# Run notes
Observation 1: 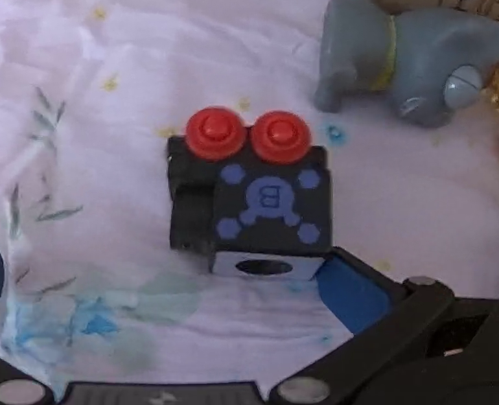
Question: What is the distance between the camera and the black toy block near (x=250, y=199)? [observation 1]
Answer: 139 millimetres.

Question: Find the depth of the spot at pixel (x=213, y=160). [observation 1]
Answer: 144 millimetres.

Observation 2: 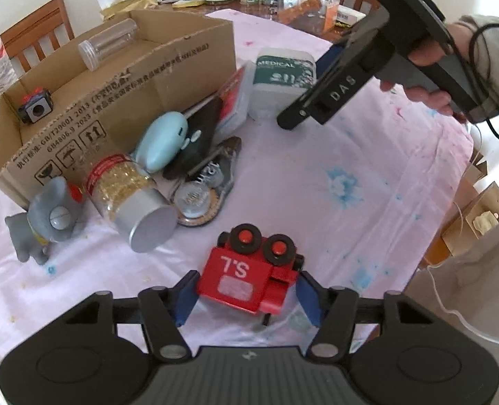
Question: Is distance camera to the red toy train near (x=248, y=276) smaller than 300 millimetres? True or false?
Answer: True.

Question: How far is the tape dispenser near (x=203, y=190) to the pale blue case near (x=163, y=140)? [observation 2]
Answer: 49 millimetres.

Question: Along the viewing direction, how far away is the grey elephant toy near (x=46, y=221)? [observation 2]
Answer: 138 millimetres.

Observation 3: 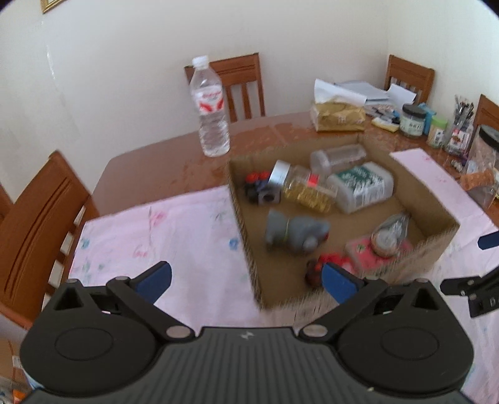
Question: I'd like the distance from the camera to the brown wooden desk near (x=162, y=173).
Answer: 484 millimetres.

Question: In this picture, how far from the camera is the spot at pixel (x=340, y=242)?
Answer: 277 millimetres.

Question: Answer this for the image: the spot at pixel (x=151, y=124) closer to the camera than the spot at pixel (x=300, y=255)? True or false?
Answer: False.

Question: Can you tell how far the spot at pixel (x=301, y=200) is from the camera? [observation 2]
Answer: 191 millimetres.

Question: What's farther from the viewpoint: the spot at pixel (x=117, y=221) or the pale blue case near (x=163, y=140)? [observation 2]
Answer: The pale blue case near (x=163, y=140).

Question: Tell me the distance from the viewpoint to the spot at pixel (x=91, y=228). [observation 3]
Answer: 377 millimetres.

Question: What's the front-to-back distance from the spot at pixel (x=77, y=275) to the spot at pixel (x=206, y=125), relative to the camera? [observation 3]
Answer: 154 millimetres.

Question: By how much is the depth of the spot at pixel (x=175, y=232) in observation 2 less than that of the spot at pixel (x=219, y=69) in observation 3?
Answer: 831 millimetres.

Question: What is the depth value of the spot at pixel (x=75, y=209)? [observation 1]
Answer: 159 millimetres.

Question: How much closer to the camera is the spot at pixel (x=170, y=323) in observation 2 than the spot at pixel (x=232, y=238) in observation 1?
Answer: 62 millimetres.

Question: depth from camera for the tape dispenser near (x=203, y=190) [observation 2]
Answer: 183 millimetres.

